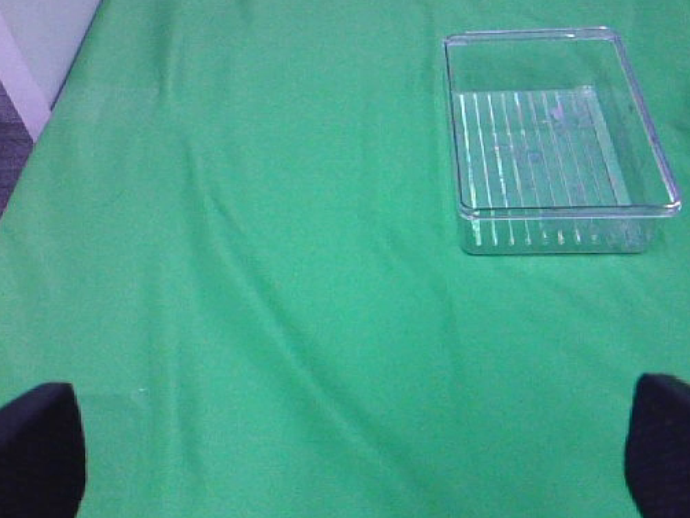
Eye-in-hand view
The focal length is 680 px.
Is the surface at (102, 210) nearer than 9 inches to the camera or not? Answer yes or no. no
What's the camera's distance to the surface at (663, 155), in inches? 17 inches
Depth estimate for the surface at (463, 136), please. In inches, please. 21 inches
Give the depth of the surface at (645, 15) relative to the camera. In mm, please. 614 millimetres
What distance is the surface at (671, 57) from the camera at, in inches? 23 inches
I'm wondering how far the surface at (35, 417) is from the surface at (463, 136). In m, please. 0.46 metres
